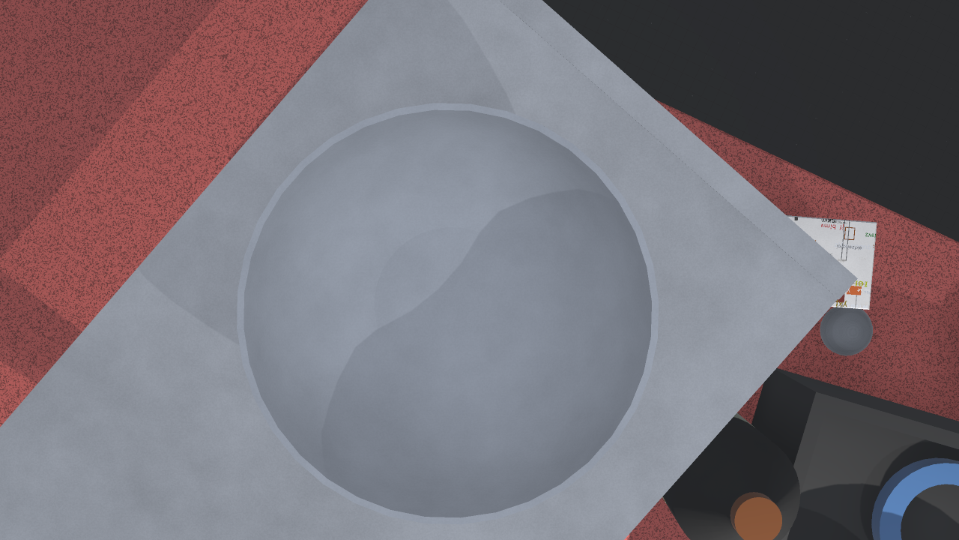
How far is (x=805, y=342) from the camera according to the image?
118.1cm

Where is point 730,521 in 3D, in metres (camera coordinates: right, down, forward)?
(0.161, 0.162, 0.894)

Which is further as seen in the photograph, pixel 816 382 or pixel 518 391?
pixel 816 382

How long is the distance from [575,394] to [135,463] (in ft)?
0.72

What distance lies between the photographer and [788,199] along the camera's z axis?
1.18 meters

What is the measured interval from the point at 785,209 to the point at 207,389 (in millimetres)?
643

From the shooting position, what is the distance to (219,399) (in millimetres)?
679

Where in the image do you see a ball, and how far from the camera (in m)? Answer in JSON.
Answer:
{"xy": [846, 331], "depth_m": 1.138}

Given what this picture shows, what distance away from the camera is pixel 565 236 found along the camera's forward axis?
25.81 inches

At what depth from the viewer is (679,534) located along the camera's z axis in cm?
118.9

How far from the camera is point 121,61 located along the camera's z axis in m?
1.17

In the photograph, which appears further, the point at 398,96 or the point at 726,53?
the point at 726,53

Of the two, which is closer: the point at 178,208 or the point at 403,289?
the point at 403,289

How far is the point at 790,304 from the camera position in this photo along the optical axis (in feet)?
2.22

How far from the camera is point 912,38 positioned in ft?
6.35

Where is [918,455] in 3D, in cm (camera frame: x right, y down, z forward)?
(37.4, 15.8, 118.2)

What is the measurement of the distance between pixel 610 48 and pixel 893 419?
1024mm

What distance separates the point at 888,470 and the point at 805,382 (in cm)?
14.7
